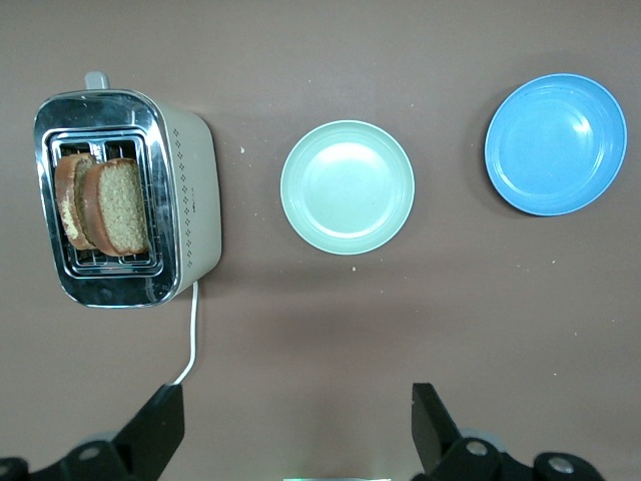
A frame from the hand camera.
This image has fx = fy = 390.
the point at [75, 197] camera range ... 16 inches
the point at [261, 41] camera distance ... 22 inches
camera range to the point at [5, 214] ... 25 inches
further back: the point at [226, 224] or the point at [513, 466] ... the point at [226, 224]
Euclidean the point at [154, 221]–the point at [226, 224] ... 7 inches
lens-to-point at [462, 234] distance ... 24 inches
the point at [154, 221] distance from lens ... 17 inches
